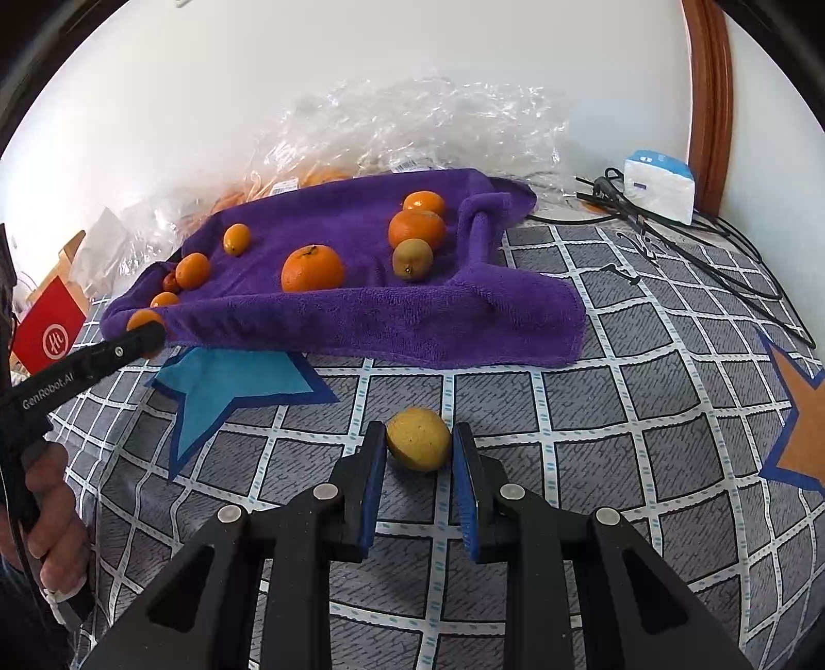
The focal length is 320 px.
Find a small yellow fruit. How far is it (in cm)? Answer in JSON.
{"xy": [416, 431], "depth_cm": 11.0}
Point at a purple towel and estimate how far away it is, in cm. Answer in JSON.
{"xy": [477, 313], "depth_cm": 14.2}
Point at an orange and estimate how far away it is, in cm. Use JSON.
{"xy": [310, 268], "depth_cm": 18.1}
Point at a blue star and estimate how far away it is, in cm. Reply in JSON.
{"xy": [210, 382], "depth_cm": 17.4}
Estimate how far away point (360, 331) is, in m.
0.16
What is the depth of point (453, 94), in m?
0.29
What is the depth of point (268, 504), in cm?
11.7
